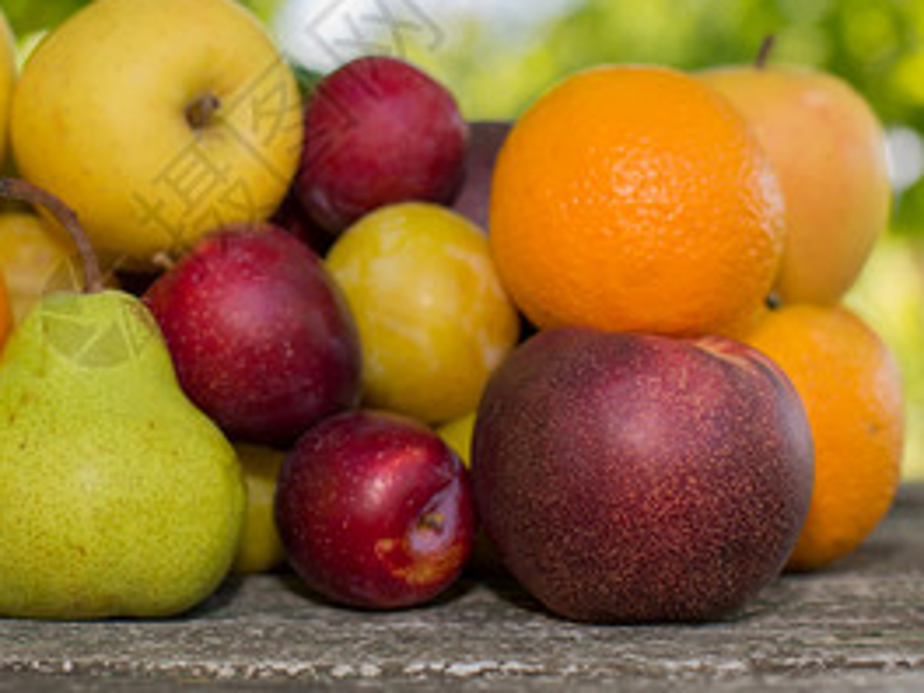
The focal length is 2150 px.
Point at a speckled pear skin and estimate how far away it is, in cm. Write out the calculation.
Position in the image: (82, 474)
Endpoints: (71, 617), (99, 292)
Size in pixels = sqrt((99 - 71)**2 + (617 - 292)**2) = 326 px
True size ~ 7.4 cm
Depth = focal length * true size / size in pixels = 2150 * 7.4 / 326 = 48.8 cm
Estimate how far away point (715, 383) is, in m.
0.488
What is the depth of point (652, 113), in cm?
52.2
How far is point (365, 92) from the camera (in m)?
0.588
